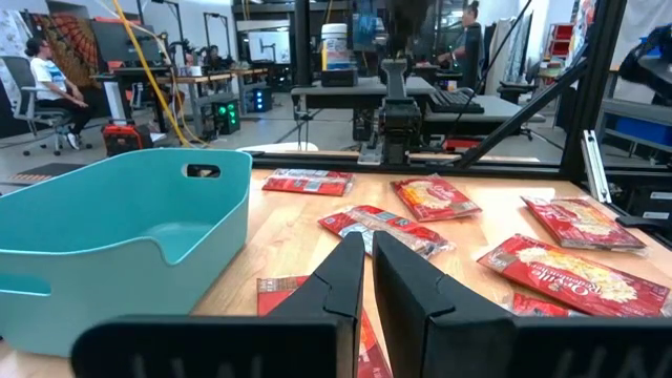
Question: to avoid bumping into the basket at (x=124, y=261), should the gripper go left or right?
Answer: right

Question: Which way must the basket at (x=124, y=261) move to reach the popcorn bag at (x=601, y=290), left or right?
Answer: right

